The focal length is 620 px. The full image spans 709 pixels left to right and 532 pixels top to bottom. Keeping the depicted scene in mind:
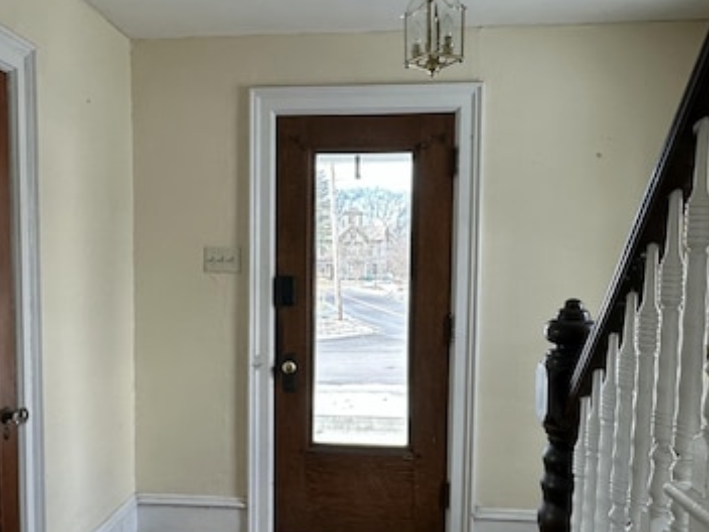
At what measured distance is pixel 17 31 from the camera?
6.66ft

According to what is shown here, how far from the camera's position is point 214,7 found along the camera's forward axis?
2.61 m

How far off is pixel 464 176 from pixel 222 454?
1759 mm

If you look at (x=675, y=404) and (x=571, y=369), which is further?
(x=571, y=369)

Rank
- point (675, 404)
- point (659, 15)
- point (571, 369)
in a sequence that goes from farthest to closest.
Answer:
point (659, 15)
point (571, 369)
point (675, 404)

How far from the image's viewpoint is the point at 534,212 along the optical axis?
2.90 meters

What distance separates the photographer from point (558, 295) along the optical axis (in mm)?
2901

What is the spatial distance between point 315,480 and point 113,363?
1112 mm

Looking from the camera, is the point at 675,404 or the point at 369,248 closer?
the point at 675,404

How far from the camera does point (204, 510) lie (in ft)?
9.76

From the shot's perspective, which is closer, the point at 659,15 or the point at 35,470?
the point at 35,470

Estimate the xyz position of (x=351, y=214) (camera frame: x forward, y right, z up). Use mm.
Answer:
(2931, -24, 236)

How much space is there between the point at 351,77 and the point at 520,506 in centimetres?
215

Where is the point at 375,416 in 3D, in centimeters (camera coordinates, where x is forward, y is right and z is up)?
(296, 9, -72)

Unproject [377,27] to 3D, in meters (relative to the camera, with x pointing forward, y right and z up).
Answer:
(2.86, 0.09, 1.07)

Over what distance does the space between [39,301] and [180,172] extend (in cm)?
106

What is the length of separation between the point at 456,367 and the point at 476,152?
99cm

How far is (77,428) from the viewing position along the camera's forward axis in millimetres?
2423

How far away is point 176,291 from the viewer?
2.98 metres

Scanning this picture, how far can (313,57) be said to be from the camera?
2.93 m

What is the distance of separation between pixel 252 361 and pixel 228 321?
23 cm

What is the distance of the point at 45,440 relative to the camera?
2.16m

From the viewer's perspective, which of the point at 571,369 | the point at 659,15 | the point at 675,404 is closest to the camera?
the point at 675,404
